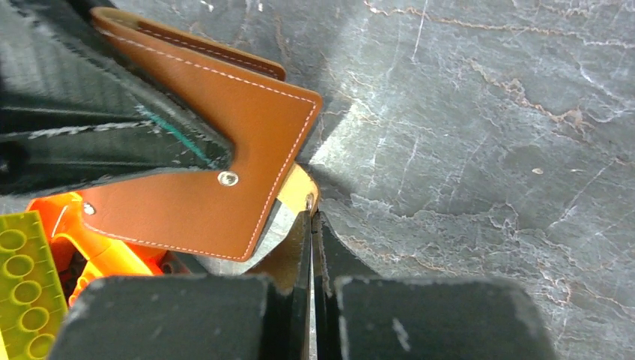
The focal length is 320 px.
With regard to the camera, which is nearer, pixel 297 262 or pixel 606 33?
pixel 297 262

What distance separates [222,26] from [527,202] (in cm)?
16.9

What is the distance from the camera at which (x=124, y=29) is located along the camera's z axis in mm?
98

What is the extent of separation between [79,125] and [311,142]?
94 millimetres

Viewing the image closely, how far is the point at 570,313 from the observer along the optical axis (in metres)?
0.13

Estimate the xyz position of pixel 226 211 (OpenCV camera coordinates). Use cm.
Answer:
(-4.3, 1.5, 15.6)

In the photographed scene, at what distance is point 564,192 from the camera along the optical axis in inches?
4.87

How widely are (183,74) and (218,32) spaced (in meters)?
0.08

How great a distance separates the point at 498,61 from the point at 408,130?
0.141ft

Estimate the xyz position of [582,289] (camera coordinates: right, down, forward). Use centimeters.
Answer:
(10.4, 4.2, 12.5)

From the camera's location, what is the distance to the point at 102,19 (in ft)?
0.32

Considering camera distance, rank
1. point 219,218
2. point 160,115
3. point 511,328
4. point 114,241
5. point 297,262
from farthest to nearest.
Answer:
point 114,241, point 219,218, point 160,115, point 297,262, point 511,328

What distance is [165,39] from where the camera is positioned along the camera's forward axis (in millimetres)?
112

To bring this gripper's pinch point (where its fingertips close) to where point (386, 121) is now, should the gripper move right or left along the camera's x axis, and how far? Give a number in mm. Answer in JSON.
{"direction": "right", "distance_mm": 33}

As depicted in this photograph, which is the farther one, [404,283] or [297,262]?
[297,262]

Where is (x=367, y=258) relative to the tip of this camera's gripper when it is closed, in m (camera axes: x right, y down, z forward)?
(0.027, 0.021, 0.007)

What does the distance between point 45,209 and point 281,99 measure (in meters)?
0.19

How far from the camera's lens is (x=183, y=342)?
3.0 cm

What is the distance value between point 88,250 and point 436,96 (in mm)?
213

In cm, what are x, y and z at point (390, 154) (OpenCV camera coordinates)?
(3.4, -1.2, 14.7)

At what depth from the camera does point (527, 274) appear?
13.2 centimetres

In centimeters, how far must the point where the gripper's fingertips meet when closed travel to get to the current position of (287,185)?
2.0

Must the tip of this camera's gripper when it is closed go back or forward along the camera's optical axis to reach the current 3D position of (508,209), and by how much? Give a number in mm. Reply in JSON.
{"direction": "back", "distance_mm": 18}

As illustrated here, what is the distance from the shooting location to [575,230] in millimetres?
124

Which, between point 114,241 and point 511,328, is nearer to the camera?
point 511,328

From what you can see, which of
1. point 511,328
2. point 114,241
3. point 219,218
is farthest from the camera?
point 114,241

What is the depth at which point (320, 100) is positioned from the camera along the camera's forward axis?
0.13m
